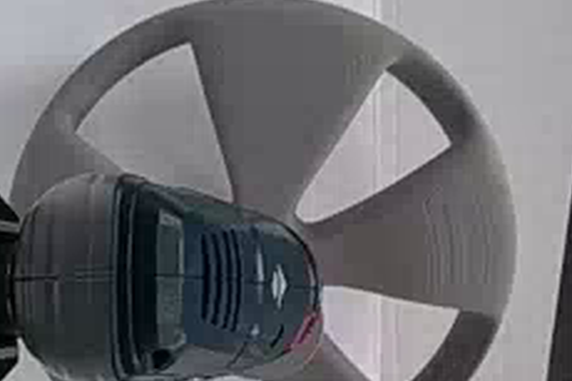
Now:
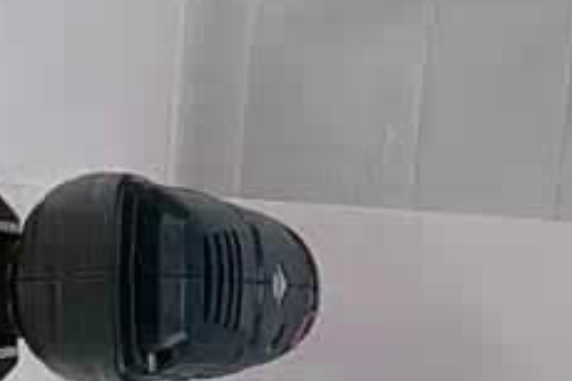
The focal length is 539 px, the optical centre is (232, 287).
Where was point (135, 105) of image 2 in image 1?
out of view
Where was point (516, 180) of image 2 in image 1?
out of view
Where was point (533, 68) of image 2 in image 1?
out of view
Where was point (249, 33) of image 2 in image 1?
out of view
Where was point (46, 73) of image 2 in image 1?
out of view
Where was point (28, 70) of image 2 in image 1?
out of view
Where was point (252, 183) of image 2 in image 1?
out of view
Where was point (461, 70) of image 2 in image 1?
out of view
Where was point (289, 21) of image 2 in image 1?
out of view
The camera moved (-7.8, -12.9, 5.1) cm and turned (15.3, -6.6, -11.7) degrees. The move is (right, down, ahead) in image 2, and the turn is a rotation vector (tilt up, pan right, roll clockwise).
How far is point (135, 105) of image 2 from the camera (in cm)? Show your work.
Match in image 1: out of view, so can't triangulate
Depth ≈ 65.6 cm
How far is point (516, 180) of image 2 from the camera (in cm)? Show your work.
Match in image 1: out of view, so can't triangulate
Depth ≈ 87.8 cm
